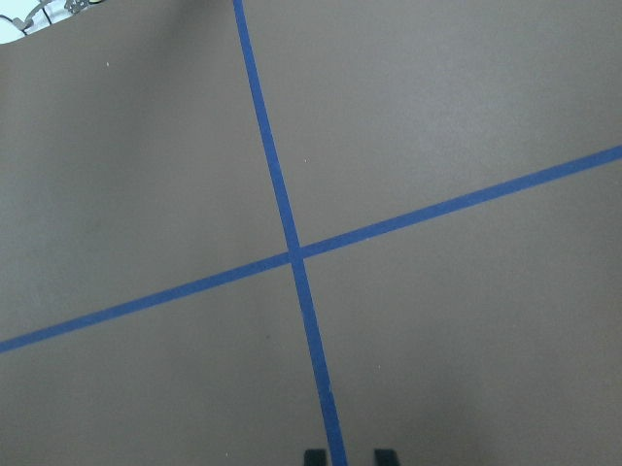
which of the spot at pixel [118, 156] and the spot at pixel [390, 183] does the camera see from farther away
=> The spot at pixel [118, 156], it's more distant.
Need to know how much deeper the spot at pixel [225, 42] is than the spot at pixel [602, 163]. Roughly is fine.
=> Around 150 millimeters, I think.
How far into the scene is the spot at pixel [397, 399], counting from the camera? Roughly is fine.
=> Looks like 296 millimeters.
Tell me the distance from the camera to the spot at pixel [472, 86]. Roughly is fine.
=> Roughly 373 millimeters.
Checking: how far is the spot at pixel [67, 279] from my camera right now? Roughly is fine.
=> The camera is 405 millimeters from the spot at pixel [67, 279].
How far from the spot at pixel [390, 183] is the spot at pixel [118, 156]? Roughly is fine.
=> Approximately 273 millimeters.
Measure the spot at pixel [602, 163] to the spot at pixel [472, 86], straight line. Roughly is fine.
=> About 116 millimeters, straight-line.
